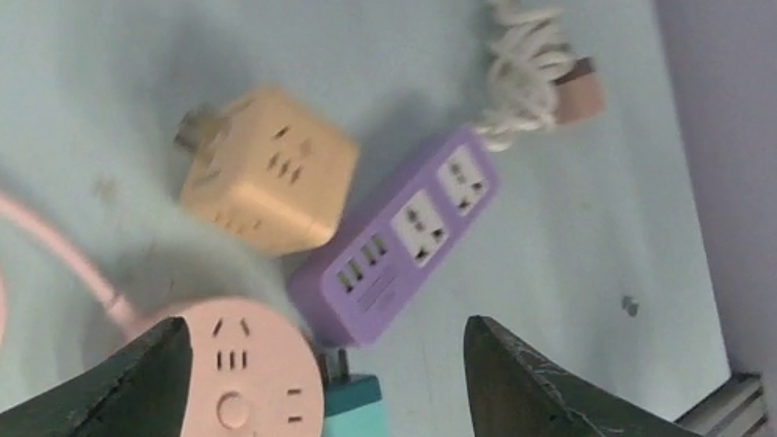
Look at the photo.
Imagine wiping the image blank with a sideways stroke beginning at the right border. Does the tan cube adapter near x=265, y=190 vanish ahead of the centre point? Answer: No.
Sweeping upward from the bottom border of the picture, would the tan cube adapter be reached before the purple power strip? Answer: No.
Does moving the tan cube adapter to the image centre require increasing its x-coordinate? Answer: Yes.
